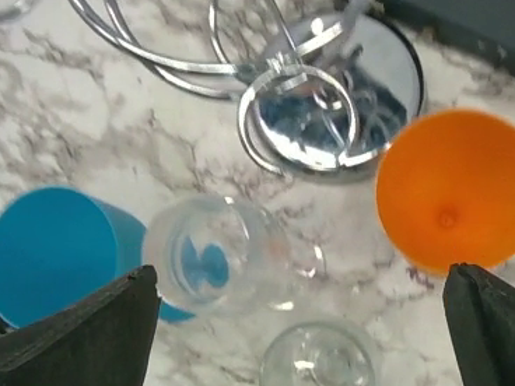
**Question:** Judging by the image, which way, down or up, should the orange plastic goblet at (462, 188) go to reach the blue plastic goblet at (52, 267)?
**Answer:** Down

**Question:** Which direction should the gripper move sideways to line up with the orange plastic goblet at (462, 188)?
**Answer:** Right

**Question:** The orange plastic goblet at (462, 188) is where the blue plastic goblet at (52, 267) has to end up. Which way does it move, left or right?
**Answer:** Right

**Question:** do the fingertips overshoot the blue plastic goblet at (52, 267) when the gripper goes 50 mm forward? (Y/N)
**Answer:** N

